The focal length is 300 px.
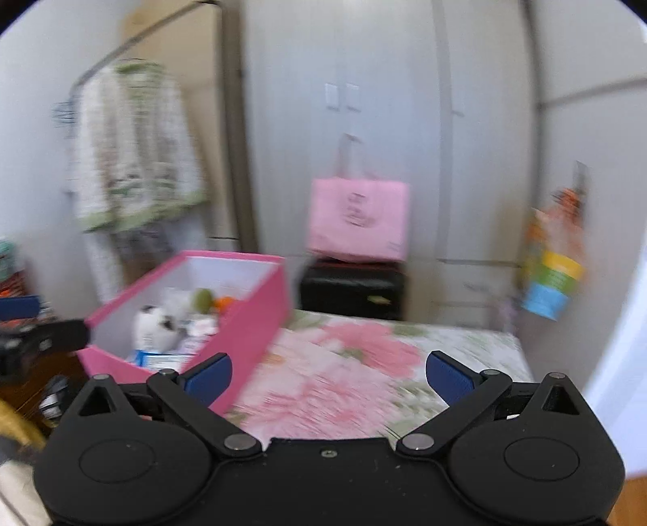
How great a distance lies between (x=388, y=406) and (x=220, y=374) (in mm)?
270

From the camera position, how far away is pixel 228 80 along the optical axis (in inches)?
39.93

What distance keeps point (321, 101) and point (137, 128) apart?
667 mm

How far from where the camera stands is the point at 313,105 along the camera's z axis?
0.90 metres

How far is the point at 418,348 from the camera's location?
42.8 cm

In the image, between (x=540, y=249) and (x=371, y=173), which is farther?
(x=371, y=173)

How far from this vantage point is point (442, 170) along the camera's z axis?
0.92m

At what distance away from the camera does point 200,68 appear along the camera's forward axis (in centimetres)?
94.6

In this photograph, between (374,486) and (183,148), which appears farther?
(183,148)

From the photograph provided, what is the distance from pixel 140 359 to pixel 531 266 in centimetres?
93.3

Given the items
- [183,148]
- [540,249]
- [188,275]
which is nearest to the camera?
[188,275]

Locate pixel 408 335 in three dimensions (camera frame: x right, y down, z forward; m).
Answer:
(0.126, 0.076, 0.457)

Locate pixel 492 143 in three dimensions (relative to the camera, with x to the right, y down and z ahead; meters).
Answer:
(0.569, -0.494, 0.842)

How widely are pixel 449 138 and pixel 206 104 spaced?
3.198 ft

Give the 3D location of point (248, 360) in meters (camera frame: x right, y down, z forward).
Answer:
(-0.103, 0.096, 0.377)

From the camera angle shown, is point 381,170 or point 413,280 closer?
point 381,170

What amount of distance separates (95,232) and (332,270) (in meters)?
0.84

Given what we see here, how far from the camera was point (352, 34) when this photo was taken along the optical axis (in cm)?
74.9

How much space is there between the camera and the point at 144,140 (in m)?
0.85

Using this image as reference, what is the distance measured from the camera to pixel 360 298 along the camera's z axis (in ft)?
3.07

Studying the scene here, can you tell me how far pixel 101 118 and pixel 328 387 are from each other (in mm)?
1053

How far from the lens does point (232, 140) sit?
1.14 metres

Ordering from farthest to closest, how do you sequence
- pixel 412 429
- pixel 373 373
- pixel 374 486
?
pixel 373 373
pixel 412 429
pixel 374 486
